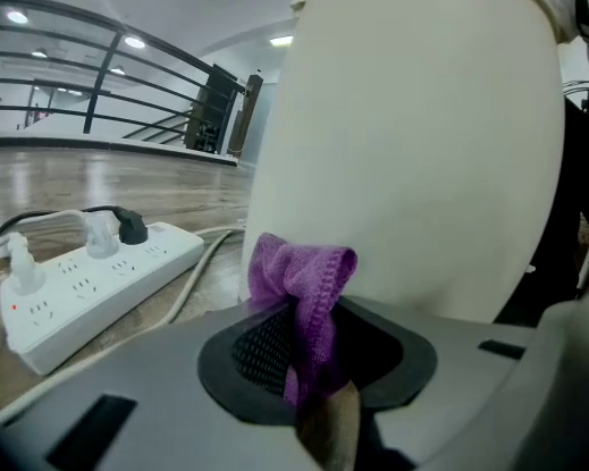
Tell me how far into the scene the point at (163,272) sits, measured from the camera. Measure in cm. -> 14.6 centimeters
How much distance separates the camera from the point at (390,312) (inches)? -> 2.9 inches
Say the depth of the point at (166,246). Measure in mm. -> 173 millimeters
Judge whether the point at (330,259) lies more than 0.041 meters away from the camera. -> yes
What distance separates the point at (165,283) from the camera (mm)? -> 148 millimeters
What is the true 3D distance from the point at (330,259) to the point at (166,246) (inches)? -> 7.2 inches
